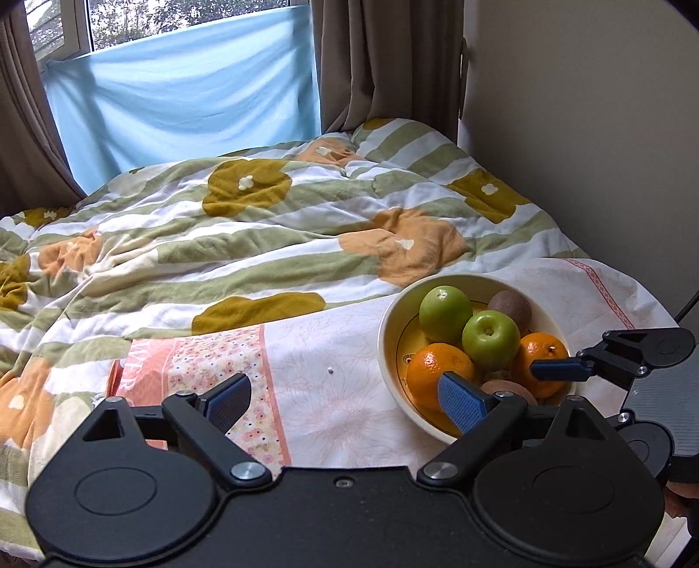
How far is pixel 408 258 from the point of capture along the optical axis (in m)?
0.67

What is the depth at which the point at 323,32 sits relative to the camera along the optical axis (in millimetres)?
845

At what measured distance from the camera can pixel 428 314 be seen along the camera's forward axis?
29.4 centimetres

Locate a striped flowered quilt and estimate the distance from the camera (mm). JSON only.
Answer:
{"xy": [261, 244], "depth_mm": 712}

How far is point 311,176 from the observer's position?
2.638 feet

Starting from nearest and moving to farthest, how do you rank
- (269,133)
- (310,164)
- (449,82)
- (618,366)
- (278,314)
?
(618,366)
(278,314)
(310,164)
(449,82)
(269,133)

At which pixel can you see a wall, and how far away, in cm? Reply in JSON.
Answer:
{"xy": [589, 130], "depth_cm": 66.3}

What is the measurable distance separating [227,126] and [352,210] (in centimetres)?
84.8

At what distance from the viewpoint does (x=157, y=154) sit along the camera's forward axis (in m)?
1.13

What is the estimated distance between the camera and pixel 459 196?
0.83 m

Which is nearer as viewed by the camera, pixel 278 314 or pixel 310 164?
pixel 278 314

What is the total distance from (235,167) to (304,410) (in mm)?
820

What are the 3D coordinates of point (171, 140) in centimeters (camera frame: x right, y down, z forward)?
(-73.9, -69.4, 112.2)

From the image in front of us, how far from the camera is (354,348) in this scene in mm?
320

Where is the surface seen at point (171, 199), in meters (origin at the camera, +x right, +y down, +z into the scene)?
(-0.516, -0.307, 0.836)

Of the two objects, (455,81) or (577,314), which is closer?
(577,314)

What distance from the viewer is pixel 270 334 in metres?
0.34

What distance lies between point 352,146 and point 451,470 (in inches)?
47.31

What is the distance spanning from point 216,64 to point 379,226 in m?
1.00
